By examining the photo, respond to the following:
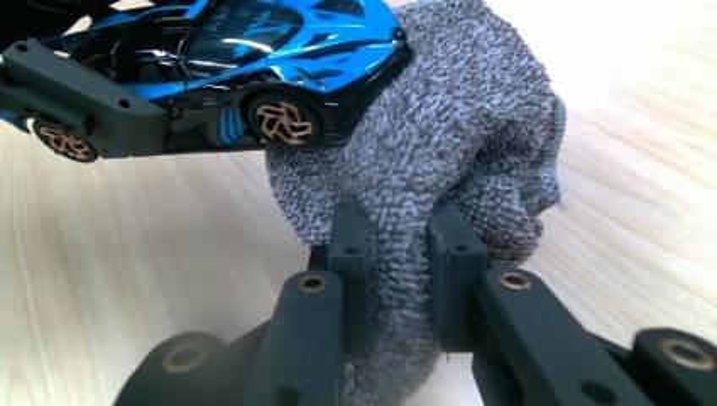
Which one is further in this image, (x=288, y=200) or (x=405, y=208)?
(x=288, y=200)

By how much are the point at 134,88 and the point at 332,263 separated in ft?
0.310

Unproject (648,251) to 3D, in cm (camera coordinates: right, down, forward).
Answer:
(13.6, 2.3, 17.1)

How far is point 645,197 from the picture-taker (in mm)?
186

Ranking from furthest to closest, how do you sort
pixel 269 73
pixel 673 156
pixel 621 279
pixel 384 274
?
pixel 673 156 → pixel 621 279 → pixel 269 73 → pixel 384 274

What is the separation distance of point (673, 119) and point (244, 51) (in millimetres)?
237

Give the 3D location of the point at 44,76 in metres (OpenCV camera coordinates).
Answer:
(-0.084, -0.034, 0.098)

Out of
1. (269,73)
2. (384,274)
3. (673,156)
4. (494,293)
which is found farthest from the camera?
(673,156)

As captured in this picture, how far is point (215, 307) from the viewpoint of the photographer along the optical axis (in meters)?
0.190

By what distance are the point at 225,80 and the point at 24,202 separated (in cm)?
25.1

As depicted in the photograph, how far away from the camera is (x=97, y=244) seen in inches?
8.92

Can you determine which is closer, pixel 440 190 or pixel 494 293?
pixel 494 293

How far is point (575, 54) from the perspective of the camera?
0.252m

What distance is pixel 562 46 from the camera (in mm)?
260

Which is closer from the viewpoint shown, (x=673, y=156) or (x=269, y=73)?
(x=269, y=73)

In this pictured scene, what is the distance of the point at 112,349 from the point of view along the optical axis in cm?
18.6

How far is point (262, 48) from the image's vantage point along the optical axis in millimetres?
114

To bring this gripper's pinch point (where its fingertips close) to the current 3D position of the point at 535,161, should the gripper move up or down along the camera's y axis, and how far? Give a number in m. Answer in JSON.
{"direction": "up", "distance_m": 0.018}

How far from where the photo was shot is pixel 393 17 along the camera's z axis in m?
0.099

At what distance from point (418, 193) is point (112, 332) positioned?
19.1cm

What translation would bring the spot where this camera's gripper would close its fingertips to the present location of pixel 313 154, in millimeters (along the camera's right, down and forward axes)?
(-22, -21, 0)

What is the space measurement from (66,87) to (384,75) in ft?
0.285

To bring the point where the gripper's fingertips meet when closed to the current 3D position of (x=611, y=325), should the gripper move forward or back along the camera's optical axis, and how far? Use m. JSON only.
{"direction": "forward", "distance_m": 0.044}

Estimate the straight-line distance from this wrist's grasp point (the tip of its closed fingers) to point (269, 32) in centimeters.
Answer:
7.2

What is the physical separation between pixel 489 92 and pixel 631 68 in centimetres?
21.8

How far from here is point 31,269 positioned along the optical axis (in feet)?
0.734

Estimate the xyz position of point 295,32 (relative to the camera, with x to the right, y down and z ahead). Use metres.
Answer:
(-0.020, -0.054, 0.116)
